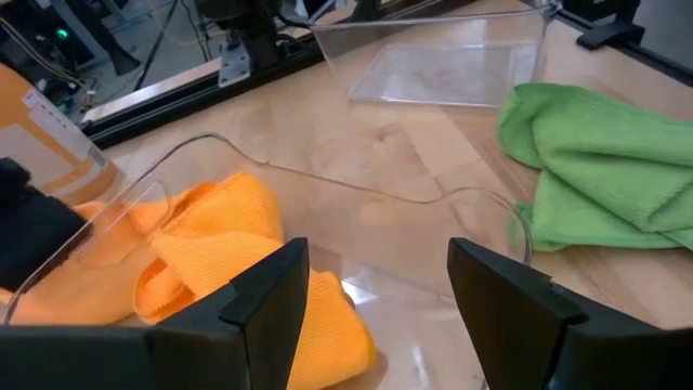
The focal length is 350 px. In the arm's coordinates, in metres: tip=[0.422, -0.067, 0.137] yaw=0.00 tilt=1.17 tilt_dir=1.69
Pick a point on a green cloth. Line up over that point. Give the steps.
Green cloth: pixel (610, 151)
Going straight down, the gripper lands: below the image
Error right in the image ≈ 0.143 m
Error up in the image ≈ 0.123 m
Image right, in the arm's axes = (cos(yaw), sin(yaw)) = (cos(0.00), sin(0.00)) = (1.000, 0.000)
Image up, in the arm's axes = (-sin(yaw), cos(yaw)) = (0.000, 1.000)
Move = error right · image right + error up · image up = 0.143 · (1.000, 0.000) + 0.123 · (0.000, 1.000) = (0.143, 0.123) m
New position = tip + move = (0.422, -0.067) + (0.143, 0.123) = (0.565, 0.056) m
Distance to move = √(0.143² + 0.123²) = 0.189 m
Already lined up (within 0.02 m)? 0.189 ≥ 0.02, so no
